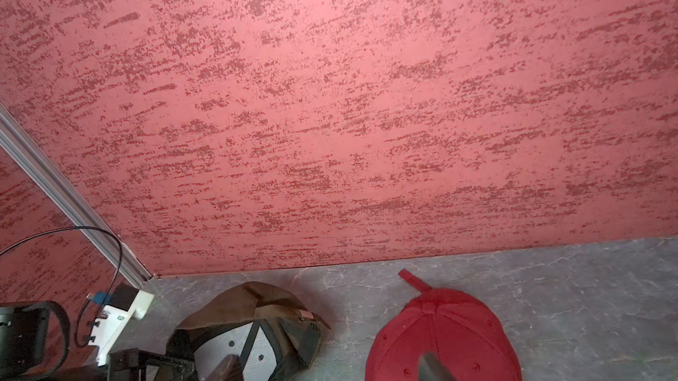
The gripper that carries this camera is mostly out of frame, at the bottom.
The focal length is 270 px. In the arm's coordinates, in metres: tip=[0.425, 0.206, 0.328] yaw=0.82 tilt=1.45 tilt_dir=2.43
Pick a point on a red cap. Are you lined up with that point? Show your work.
Red cap: pixel (443, 324)
Where the gripper would land if lowered vertically: below the image
Offset right in the image: about 0.068 m
Offset up in the image: about 0.143 m
Image right, in the arm's axes = (cos(yaw), sin(yaw)) = (cos(0.82), sin(0.82)) = (0.682, 0.731)
Image up, in the arm's axes = (-sin(yaw), cos(yaw)) = (-0.731, 0.682)
Move = offset right * image right + offset up * image up = 0.068 * (0.682, 0.731) + 0.143 * (-0.731, 0.682) = (-0.058, 0.147) m
New position = tip + move = (0.425, 0.206) + (-0.058, 0.147) = (0.367, 0.353) m
Distance to move = sqrt((-0.058)^2 + 0.147^2) = 0.158 m
Lined up (within 0.02 m)? 0.158 >= 0.02, so no
